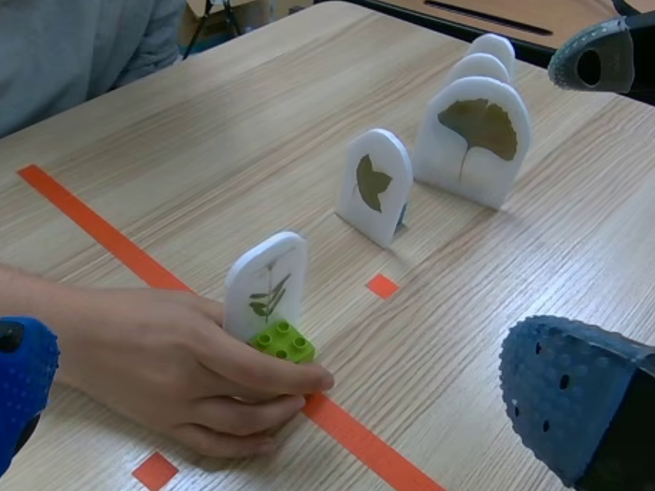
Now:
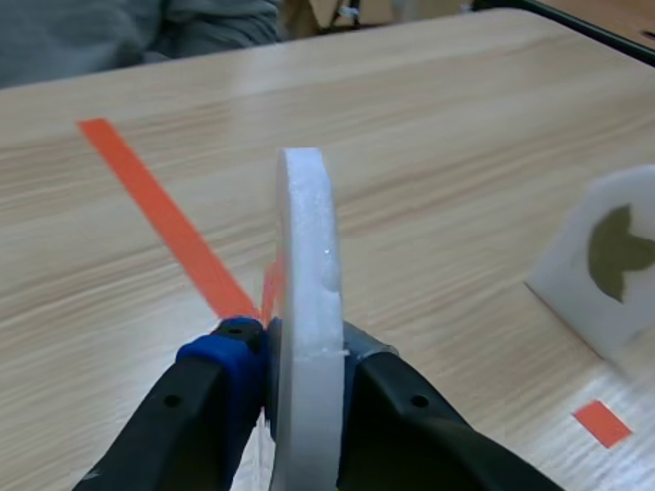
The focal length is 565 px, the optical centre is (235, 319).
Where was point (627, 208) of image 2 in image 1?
[367, 156]
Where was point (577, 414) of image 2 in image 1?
[367, 284]
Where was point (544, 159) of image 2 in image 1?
[350, 124]
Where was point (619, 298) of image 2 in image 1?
[380, 210]
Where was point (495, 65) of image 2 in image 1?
[314, 55]
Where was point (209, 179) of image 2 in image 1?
[119, 192]
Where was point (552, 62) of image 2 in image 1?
[358, 43]
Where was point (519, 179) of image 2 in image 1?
[332, 142]
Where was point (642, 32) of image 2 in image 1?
[425, 1]
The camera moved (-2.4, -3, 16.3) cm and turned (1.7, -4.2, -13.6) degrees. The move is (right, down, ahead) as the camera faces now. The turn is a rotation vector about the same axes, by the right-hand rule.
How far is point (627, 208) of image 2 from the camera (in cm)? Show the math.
Same point in image 1: (367, 156)
Lens distortion: small
With the camera's turn undone = (367, 156) rotated by (-1.7, 4.2, 13.6) degrees = (444, 211)
Parallax in x = 444 − 627 = -183 px
Pixels from centre = 444 − 235 = 209 px
Depth = (focal length × move right − pixels from centre × move ahead) / parallax = (565 × (-2.4) − 209 × 16.3) / (-183) = (-1356 − 3406.7) / (-183) = -4762.7 / (-183) = 26.0 cm
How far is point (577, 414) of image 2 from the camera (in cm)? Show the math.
Same point in image 1: (367, 284)
Lens distortion: small
With the camera's turn undone = (367, 284) rotated by (-1.7, 4.2, 13.6) degrees = (414, 338)
Parallax in x = 414 − 577 = -163 px
Pixels from centre = 414 − 235 = 179 px
Depth = (focal length × move right − pixels from centre × move ahead) / parallax = (565 × (-2.4) − 179 × 16.3) / (-163) = (-1356 − 2917.7) / (-163) = -4273.7 / (-163) = 26.2 cm
